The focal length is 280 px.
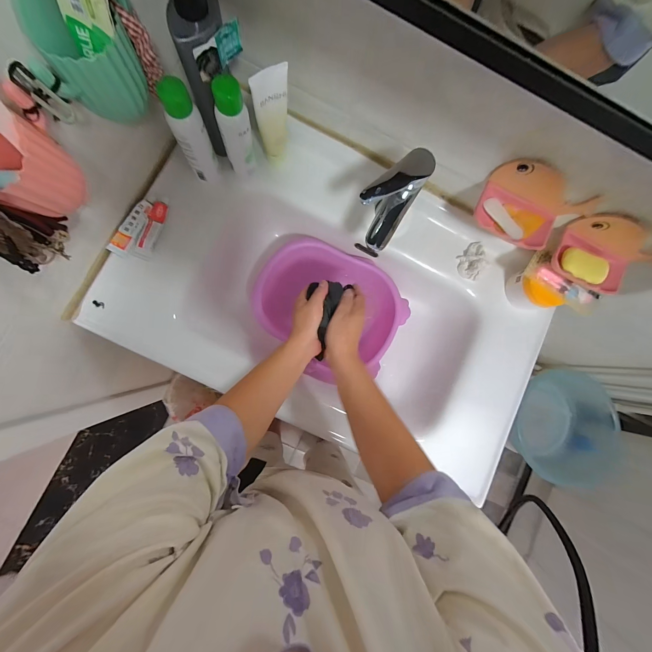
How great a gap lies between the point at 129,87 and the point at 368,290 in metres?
0.459

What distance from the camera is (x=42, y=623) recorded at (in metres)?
0.146

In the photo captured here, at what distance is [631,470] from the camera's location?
0.873m

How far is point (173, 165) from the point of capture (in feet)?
1.554

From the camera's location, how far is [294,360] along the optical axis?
0.395 metres

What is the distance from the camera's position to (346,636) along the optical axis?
0.177 m

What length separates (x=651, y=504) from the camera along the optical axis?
2.680ft

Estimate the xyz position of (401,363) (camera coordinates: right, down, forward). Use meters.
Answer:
(0.170, 0.084, 0.623)

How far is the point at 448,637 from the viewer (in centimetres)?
17.3

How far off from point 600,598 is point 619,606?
52 millimetres

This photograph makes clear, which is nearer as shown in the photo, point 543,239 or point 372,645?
point 372,645

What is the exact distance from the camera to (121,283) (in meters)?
0.462

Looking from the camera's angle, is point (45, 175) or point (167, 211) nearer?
point (45, 175)

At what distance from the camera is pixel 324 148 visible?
1.589ft

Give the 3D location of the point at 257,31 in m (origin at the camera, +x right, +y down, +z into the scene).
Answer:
(-0.092, -0.395, 0.372)

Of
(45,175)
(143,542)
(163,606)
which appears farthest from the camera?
(45,175)

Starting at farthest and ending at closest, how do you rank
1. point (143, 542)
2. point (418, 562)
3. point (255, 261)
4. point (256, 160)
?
point (255, 261) → point (256, 160) → point (418, 562) → point (143, 542)

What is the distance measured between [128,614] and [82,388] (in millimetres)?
528

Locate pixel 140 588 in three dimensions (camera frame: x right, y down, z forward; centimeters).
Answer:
(-11.9, 16.8, 17.7)

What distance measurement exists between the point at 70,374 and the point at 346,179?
61.1 cm

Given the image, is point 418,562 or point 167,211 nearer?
point 418,562

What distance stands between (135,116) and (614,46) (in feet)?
2.134

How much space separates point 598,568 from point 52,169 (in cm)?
156.7
